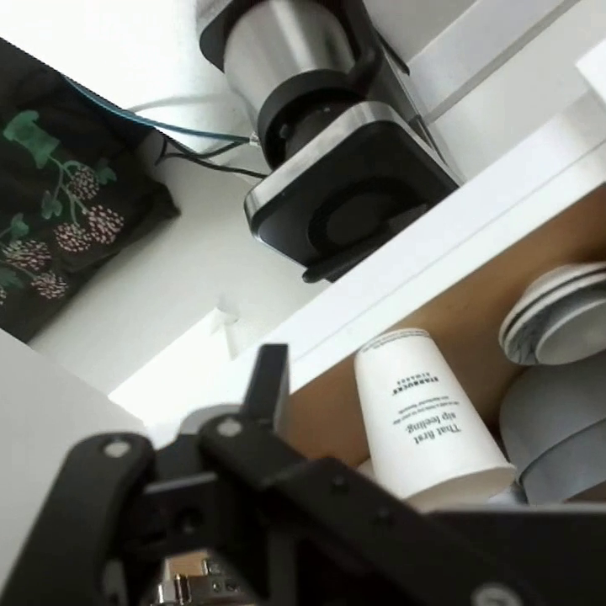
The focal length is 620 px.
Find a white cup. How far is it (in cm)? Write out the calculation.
Pixel: (422, 411)
Edges: (370, 459), (468, 396)
Size in pixels = √((468 - 370)² + (459 - 396)²) = 117 px
Real size ≈ 6.4 cm
Distance from the camera = focal length × real size / size in pixels = 620 × 6.4 / 117 = 33.9 cm
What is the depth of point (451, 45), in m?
0.86
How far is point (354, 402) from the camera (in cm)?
42.9
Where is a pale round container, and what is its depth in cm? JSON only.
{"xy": [550, 416], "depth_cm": 42.7}
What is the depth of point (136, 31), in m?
0.74
